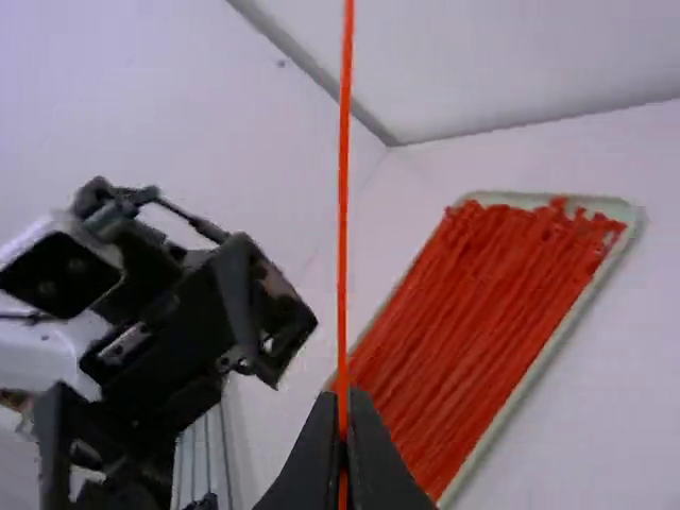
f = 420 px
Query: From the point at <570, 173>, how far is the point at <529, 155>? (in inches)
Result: 3.6 in
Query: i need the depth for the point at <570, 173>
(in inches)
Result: Estimated at 17.8 in.
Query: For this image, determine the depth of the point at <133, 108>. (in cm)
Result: I'd estimate 79.5 cm.
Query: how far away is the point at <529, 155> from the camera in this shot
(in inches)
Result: It's roughly 20.9 in from the lens.
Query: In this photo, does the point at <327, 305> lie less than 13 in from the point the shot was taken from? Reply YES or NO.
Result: NO.
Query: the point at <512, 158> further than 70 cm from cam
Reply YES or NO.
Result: NO.
